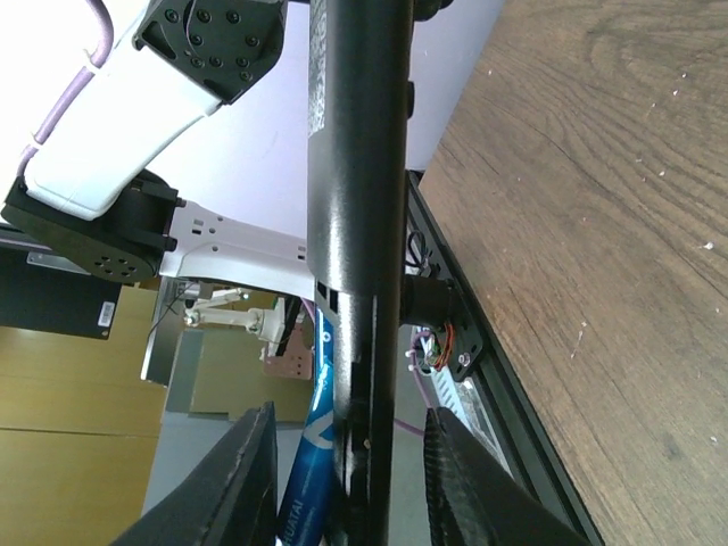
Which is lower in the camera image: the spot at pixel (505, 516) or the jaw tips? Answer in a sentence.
In the camera image, the spot at pixel (505, 516) appears lower than the jaw tips.
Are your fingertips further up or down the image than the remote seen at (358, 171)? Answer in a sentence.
The fingertips are further down in the image.
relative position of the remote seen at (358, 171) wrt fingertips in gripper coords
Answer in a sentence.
2 millimeters to the left, 57 millimeters up and 3 millimeters back to get there.
